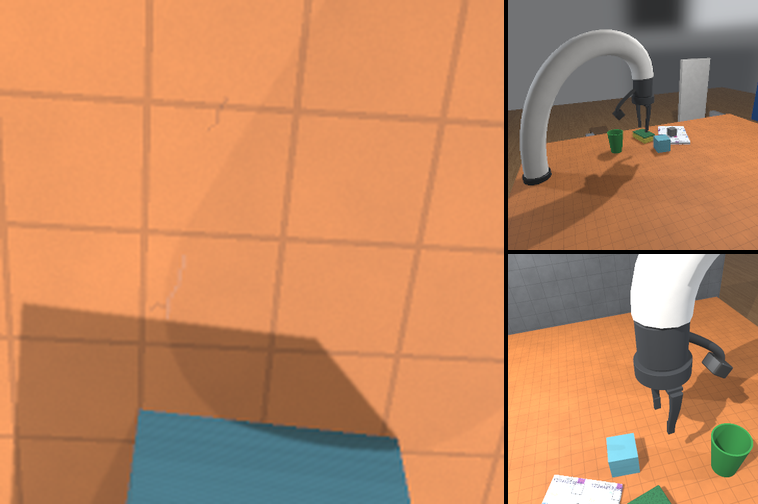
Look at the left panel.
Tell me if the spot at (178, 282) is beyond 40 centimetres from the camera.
no
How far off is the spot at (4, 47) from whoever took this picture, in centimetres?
around 18.4 centimetres
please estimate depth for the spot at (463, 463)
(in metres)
around 0.235 metres
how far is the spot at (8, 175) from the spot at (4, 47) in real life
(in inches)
around 0.9 inches
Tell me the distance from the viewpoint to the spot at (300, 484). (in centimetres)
around 21.3 centimetres
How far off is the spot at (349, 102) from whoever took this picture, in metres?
around 0.191 metres
